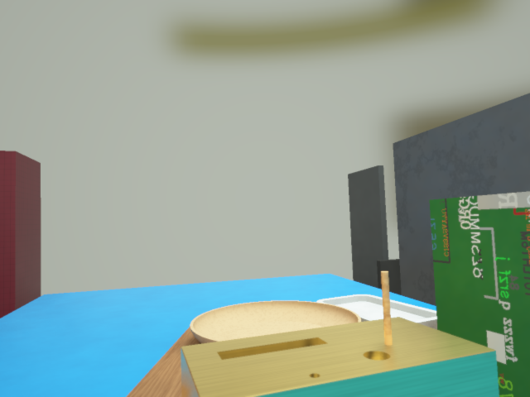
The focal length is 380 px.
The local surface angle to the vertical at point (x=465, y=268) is 0°.
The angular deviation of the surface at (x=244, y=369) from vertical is 90°.
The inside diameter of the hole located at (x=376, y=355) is 0.6 in.
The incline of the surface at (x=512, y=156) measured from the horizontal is 90°.
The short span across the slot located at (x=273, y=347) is 0.6 in.
